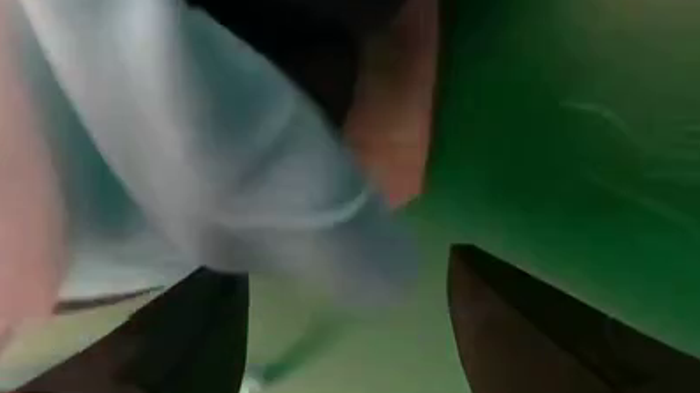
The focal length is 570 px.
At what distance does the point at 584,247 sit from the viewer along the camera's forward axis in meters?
0.119

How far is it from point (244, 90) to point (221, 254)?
0.026 meters

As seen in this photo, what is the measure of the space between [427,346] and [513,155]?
0.053m

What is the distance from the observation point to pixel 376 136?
127 millimetres

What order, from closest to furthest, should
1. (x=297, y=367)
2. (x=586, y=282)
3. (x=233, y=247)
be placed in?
(x=233, y=247) → (x=586, y=282) → (x=297, y=367)

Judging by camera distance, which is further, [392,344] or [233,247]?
[392,344]

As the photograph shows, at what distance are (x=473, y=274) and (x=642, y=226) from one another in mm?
37

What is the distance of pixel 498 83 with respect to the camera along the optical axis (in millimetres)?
121

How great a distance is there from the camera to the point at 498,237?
0.128 metres

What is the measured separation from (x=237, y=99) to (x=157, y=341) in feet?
0.104

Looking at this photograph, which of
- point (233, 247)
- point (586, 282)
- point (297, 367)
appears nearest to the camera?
point (233, 247)

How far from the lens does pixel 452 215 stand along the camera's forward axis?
13.3 cm

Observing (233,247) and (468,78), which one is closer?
(233,247)

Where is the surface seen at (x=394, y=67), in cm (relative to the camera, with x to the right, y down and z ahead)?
(0.9, -2.7, 12.0)

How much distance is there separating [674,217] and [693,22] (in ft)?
0.114

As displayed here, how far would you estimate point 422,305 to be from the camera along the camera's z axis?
0.468ft

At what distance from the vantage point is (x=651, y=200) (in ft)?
0.363

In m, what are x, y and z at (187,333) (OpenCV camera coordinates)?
(-0.019, 0.016, 0.067)

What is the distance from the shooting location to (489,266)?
3.87 inches

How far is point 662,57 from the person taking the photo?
105 millimetres

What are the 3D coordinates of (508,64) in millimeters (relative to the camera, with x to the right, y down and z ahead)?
(32, -27, 120)

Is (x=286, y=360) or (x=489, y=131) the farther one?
(x=286, y=360)
